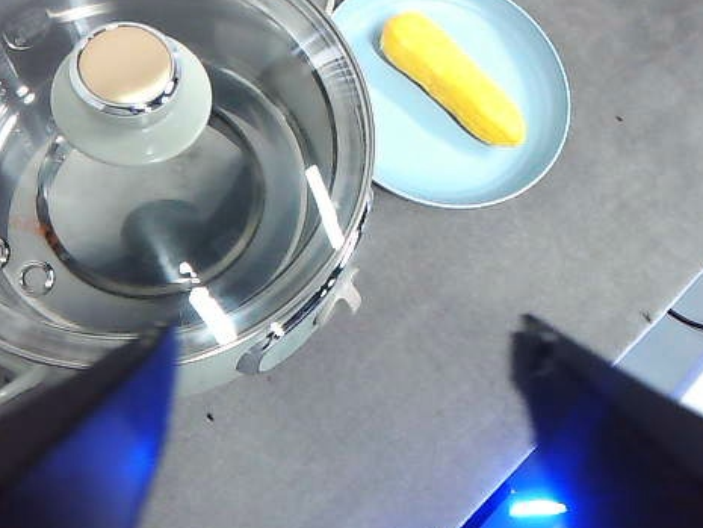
Query: How far does the arm still need to advance before the fingertips are even with the plate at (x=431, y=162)? No need to be exact. Spell it out.
Result: Thirty-eight centimetres
Query: which way to nudge the arm for the lid at (x=118, y=132), left or right
Result: Left
Query: Estimate how far the plate sits to the left or right of the gripper tips. No need to be exact. Spell it out.
Result: Right: six centimetres
Query: How far is the lid at (x=118, y=132) beyond where the jaws currently end, along the gripper axis? No need to be exact. Spell it out.
Result: Eighteen centimetres
